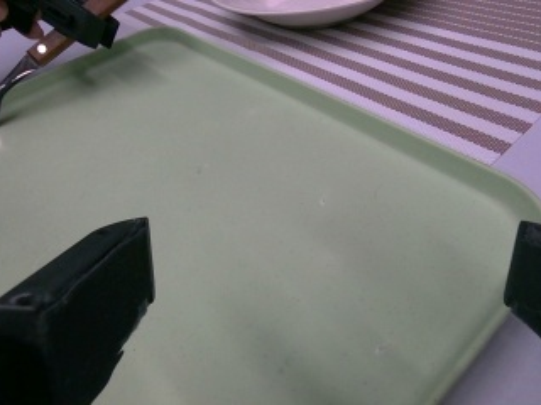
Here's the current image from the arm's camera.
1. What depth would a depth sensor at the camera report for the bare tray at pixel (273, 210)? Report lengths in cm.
19.0
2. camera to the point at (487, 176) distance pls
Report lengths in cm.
16.6
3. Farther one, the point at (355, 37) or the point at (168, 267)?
point at (355, 37)
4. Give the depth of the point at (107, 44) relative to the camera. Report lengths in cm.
30.5
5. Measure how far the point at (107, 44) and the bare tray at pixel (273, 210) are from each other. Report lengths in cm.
22.1
